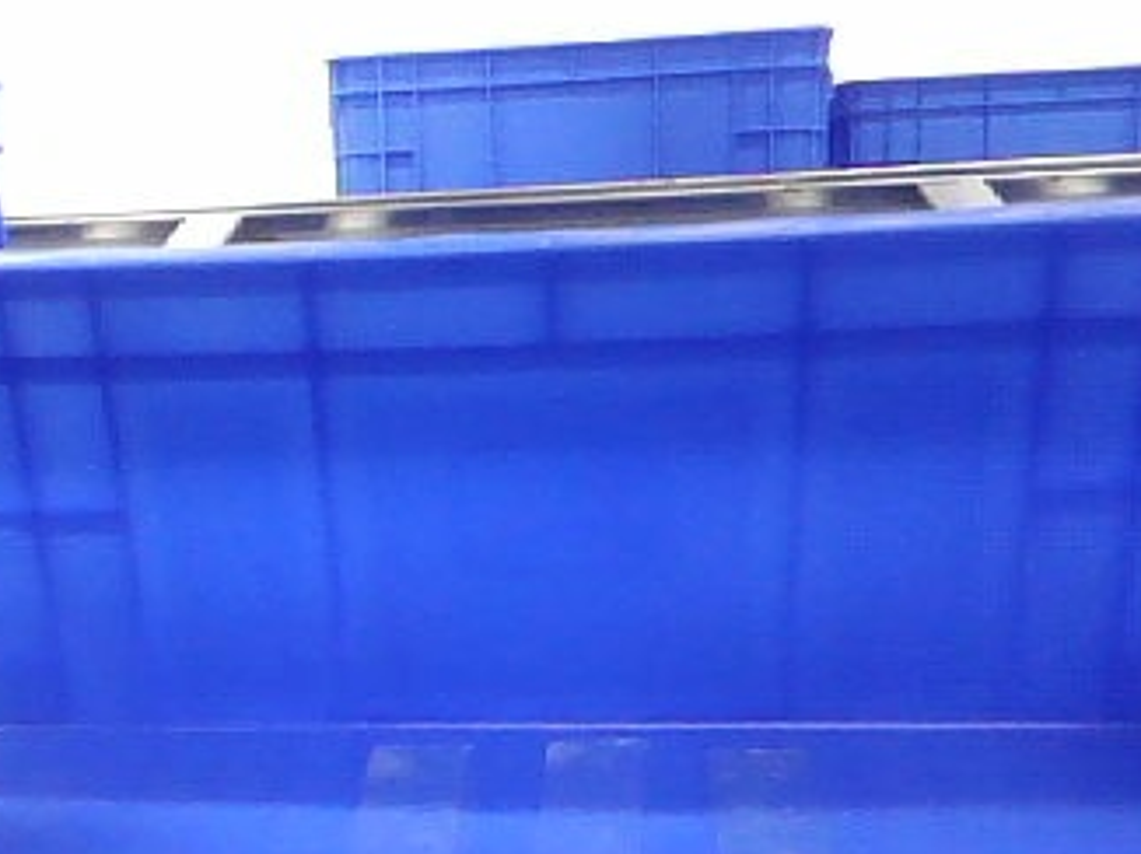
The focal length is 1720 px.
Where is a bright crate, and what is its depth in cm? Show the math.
Pixel: (670, 103)
Opposite edges: (333, 127), (826, 97)
Size in pixels = sqrt((826 - 333)^2 + (127 - 97)^2) = 494 px
Actual size ≈ 42.0 cm
Distance from the camera = focal length * actual size / size in pixels = 1720 * 42.0 / 494 = 146.2 cm
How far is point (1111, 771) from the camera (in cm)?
50.7
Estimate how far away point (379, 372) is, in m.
0.503
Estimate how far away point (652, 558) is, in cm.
51.8
